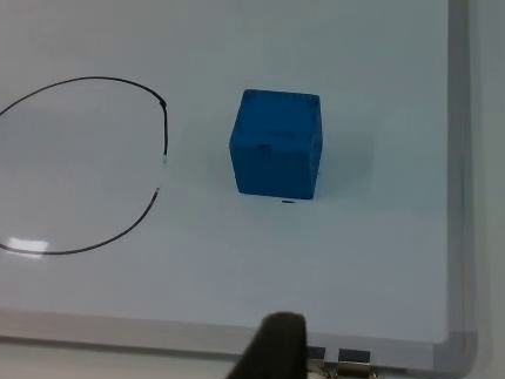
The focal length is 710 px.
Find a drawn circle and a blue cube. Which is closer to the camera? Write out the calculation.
Drawn circle: pixel (69, 163), depth: about 49.1 cm
Blue cube: pixel (276, 144), depth: about 42.7 cm
Compare the depths: 42.7 < 49.1
Answer: blue cube
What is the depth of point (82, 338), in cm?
40.9
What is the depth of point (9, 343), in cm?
41.4
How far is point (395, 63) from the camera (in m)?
0.543
